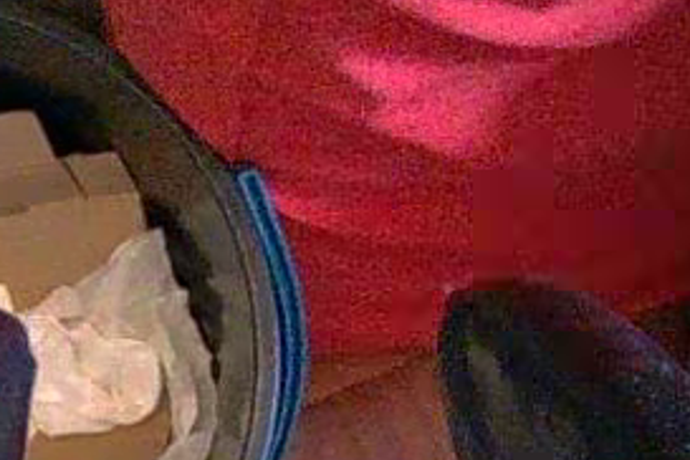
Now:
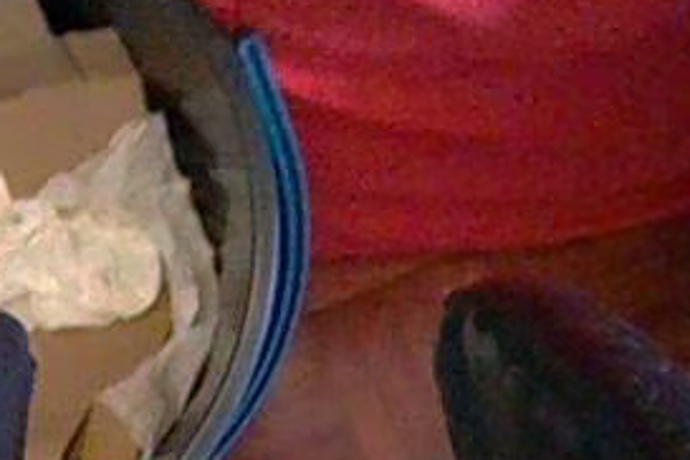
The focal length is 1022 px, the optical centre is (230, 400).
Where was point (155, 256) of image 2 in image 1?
[155, 365]
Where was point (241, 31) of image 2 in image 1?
[240, 164]
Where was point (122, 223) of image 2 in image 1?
[123, 333]
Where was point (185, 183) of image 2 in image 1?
[183, 293]
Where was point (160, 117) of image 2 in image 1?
[159, 232]
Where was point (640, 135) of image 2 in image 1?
[616, 241]
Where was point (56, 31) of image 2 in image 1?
[60, 154]
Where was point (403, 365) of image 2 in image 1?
[393, 456]
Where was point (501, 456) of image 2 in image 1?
on the gripper
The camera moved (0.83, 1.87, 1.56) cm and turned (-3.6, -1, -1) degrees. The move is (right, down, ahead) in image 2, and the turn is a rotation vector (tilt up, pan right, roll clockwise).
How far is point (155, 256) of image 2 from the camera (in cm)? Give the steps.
Match in image 1: (155, 365)
Lens distortion: small
With the camera's turn undone = (155, 365) rotated by (3.6, 1, 1) degrees = (174, 299)
Parallax in y = 299 - 256 = 43 px
Pixels from centre = 299 - 400 = -101 px
Depth = (focal length × move down - pixels from centre × move ahead) / parallax = (1022 × 1.87 - (-101) × 1.56) / 43 = (1911.14 - (-157.56)) / 43 = 2068.7 / 43 = 48.1 cm
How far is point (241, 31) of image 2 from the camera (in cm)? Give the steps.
Match in image 1: (240, 164)
Lens distortion: small
With the camera's turn undone = (240, 164) rotated by (3.6, 1, 1) degrees = (263, 96)
Parallax in y = 96 - 31 = 65 px
Pixels from centre = 96 - 400 = -304 px
Depth = (focal length × move down - pixels from centre × move ahead) / parallax = (1022 × 1.87 - (-304) × 1.56) / 65 = (1911.14 - (-474.24)) / 65 = 2385.38 / 65 = 36.7 cm
